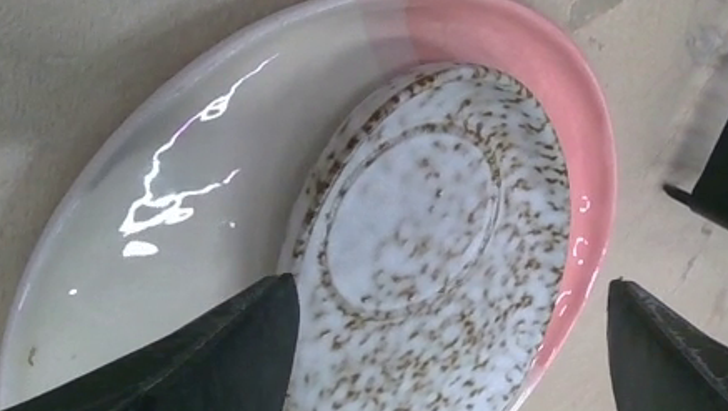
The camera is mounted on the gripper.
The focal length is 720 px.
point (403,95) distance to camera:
192 millimetres.
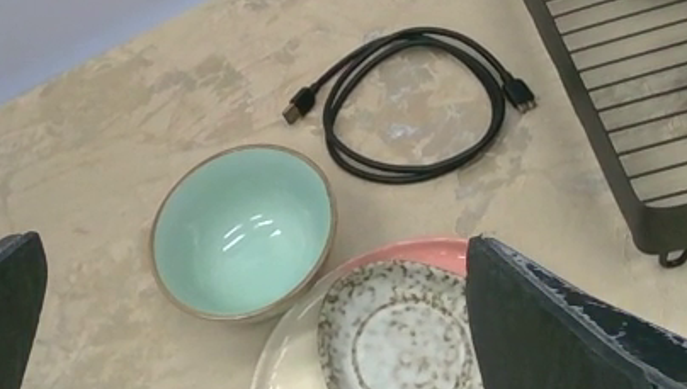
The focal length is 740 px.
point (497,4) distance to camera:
575 millimetres.
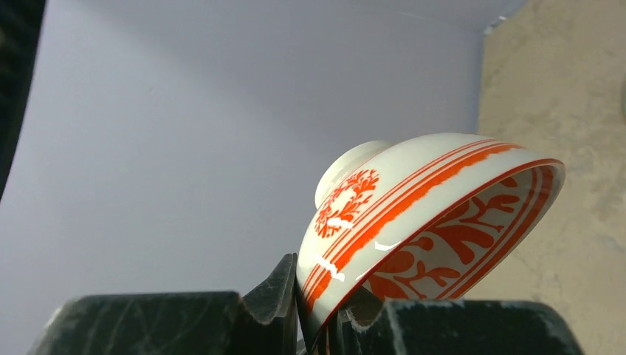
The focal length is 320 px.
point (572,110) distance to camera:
468 millimetres.
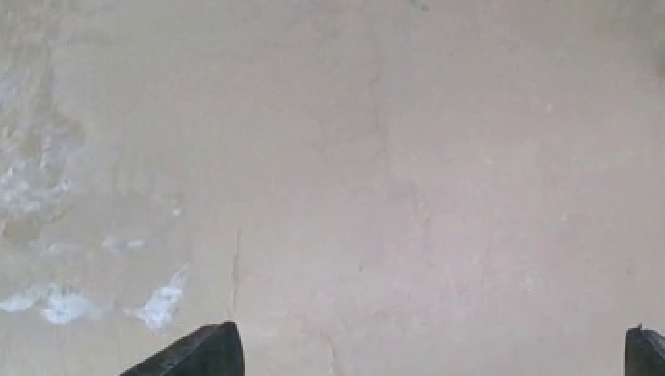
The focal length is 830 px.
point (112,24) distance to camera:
389 millimetres.
